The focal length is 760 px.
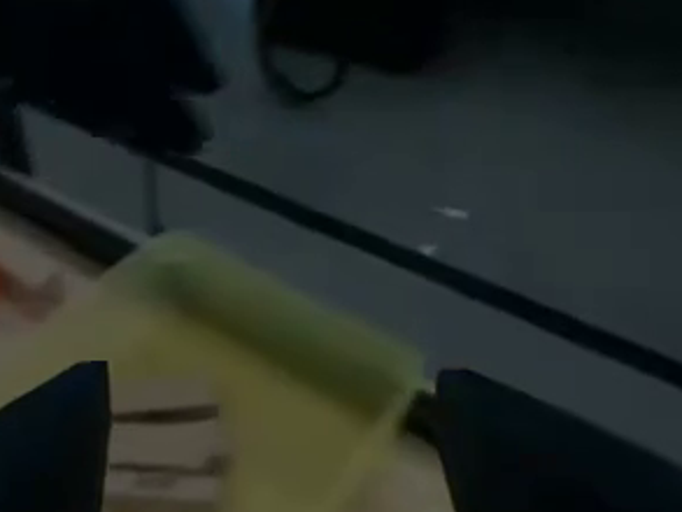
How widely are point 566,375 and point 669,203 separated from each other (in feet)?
2.395

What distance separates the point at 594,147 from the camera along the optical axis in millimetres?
2324

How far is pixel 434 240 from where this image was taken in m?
1.941

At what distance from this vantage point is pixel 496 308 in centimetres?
178.4

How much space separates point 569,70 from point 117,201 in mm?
1596

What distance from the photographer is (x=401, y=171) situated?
84.89 inches

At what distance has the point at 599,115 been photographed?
2.463 meters

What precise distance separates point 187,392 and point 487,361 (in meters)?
1.288

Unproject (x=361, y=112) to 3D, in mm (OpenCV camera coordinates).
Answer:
(53, -441, 2378)

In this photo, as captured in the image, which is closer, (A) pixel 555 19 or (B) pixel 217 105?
(B) pixel 217 105

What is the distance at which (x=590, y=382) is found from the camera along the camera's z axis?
1647 mm

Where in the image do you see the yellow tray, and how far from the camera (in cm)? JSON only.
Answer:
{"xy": [250, 343], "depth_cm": 48.5}

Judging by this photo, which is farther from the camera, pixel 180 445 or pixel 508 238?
pixel 508 238

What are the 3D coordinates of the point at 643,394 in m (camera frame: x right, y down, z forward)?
(0.596, 0.279, 1.641)

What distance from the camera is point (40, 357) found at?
1.333 feet

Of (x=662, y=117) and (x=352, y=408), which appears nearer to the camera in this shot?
(x=352, y=408)

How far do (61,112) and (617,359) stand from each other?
1621 millimetres

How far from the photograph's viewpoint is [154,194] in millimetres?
1968
